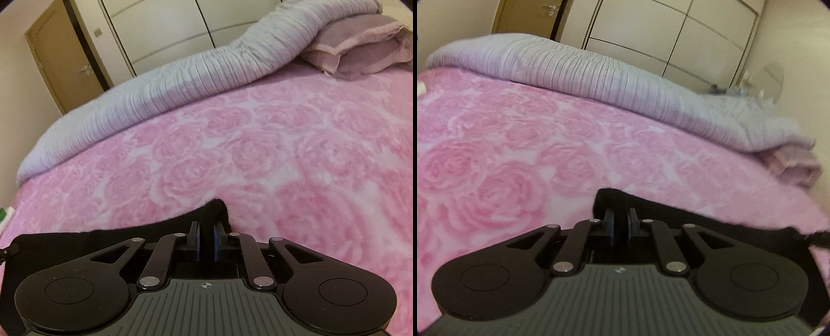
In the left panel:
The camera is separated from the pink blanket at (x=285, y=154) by 24.4 cm.
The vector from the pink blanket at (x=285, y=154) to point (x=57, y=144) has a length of 83.2 cm.
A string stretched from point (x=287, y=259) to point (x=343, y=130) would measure 25.8 cm.
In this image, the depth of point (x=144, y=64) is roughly 174.4 cm.
